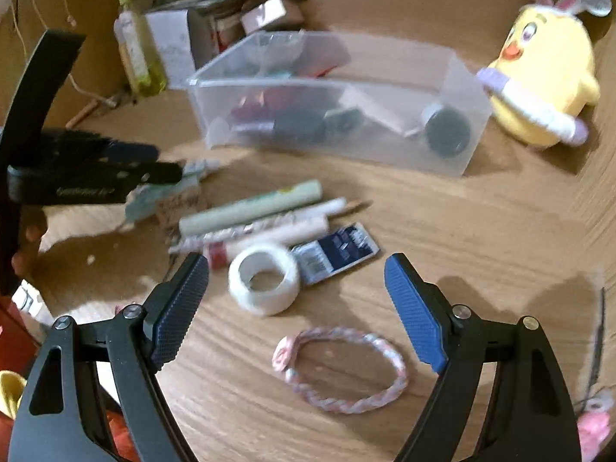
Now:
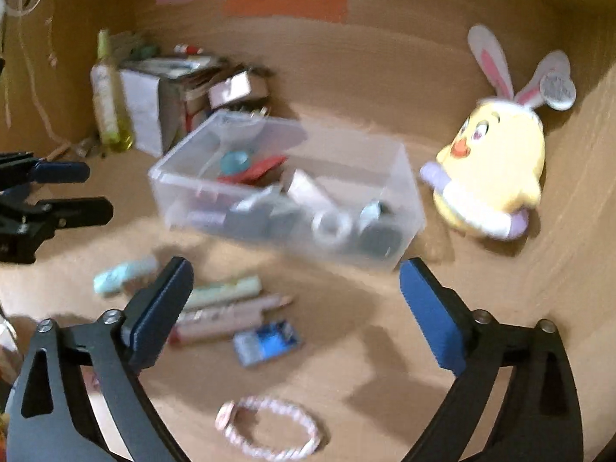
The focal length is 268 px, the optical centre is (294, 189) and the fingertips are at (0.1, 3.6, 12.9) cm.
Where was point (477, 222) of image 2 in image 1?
[542, 120]
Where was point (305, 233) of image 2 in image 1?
[364, 138]
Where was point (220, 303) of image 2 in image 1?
[274, 213]
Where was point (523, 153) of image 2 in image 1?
[575, 53]
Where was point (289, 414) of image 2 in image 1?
[368, 344]
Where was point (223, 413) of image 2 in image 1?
[281, 350]
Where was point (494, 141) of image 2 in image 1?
[544, 41]
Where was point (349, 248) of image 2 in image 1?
[414, 150]
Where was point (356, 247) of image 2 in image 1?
[422, 150]
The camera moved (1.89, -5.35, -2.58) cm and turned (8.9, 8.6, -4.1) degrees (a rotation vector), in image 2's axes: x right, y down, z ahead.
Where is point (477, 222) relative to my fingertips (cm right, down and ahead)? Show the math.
Same point in image 1: (542, 120)
Lens distortion: too large to triangulate
Estimated depth ≈ 22.6 cm
Right of the camera ≈ 18.7 cm
Down from the camera ≈ 3.4 cm
From the fingertips = (right, down, depth) - fingertips = (18.7, 3.4, 22.6) - (0.1, 3.6, 12.9) = (18.6, -0.2, 9.7) cm
Is that point where the fingertips would close? no
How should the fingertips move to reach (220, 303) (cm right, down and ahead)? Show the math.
Same point in image 1: (274, 213)
Lens distortion: too large to triangulate
Estimated depth ≈ 20.6 cm
Right of the camera ≈ -6.3 cm
Down from the camera ≈ 9.7 cm
From the fingertips = (right, down, depth) - fingertips = (-6.3, 9.7, 20.6) - (0.1, 3.6, 12.9) = (-6.4, 6.1, 7.7) cm
Is that point where the fingertips would close? no
